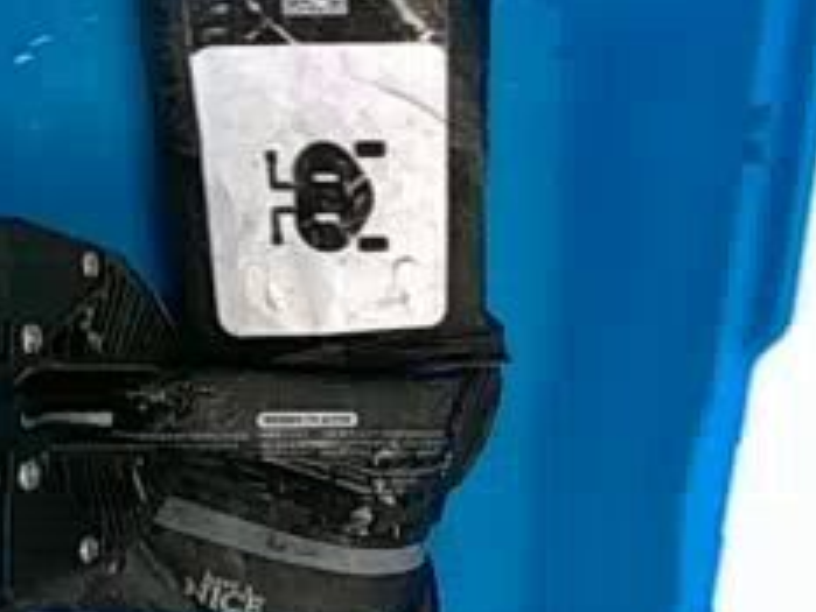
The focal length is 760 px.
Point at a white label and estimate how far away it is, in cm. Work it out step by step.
Pixel: (320, 113)
Edge pixels: (320, 47), (320, 333)
Size in the image = 333 - 47 = 286 px
Actual size ~ 6.8 cm
Depth = focal length * actual size / size in the image = 760 * 6.8 / 286 = 18.1 cm
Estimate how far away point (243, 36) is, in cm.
17.6
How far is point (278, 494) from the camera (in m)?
0.184
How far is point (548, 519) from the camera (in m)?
0.248
